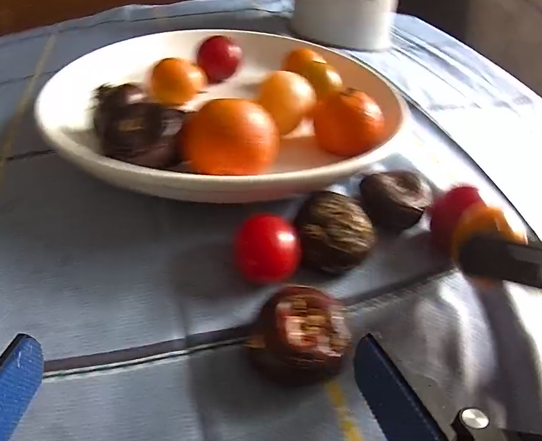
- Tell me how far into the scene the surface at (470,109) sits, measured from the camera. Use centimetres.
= 36.3
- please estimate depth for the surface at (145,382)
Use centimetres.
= 13.2
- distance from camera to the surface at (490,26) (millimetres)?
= 1258
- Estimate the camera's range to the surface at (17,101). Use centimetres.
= 28.6
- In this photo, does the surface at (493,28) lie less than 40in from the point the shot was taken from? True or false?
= false
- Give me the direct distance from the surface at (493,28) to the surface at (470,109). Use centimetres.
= 133.2
